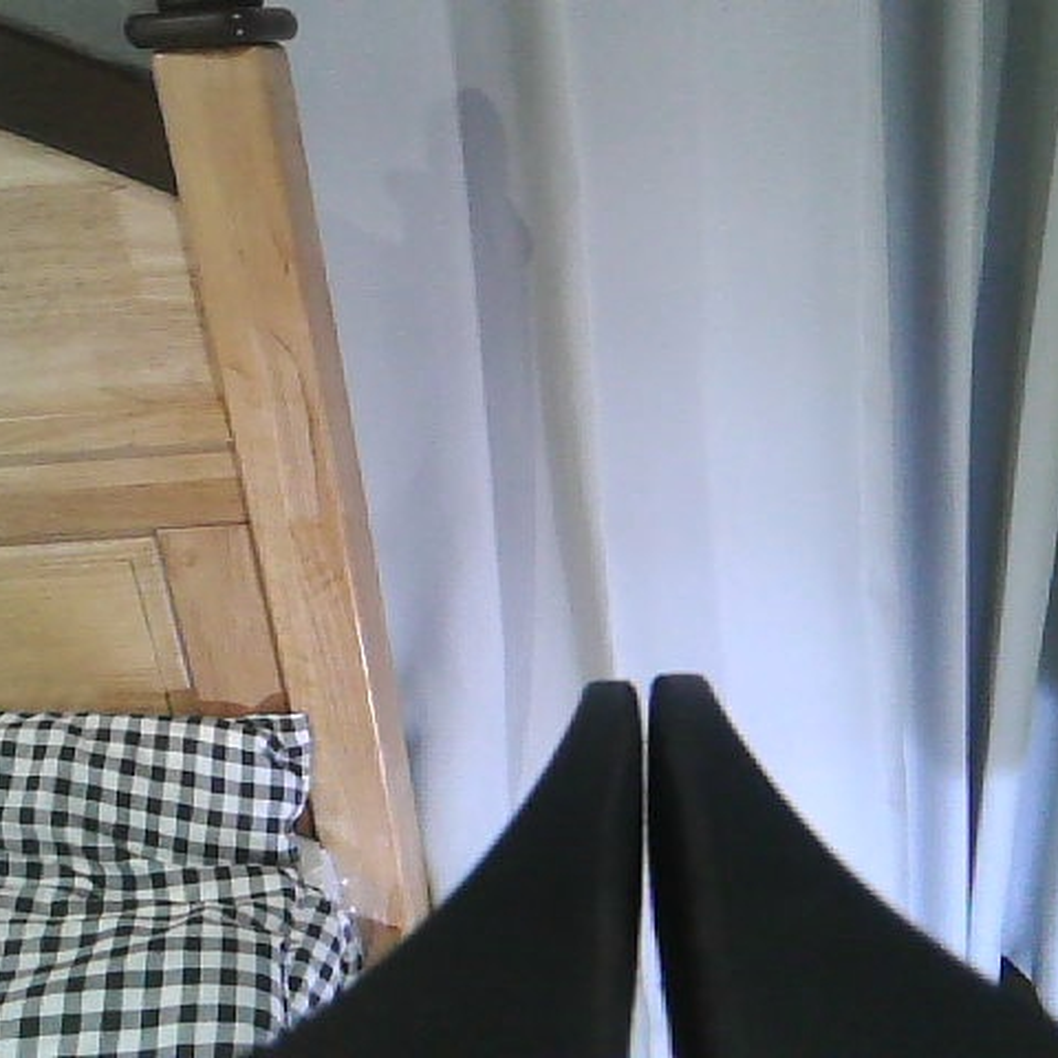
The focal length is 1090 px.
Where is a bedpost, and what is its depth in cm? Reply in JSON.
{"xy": [228, 98], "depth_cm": 60.5}
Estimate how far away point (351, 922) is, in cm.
80.1
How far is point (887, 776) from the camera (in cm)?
87.0
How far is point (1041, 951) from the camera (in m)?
1.126
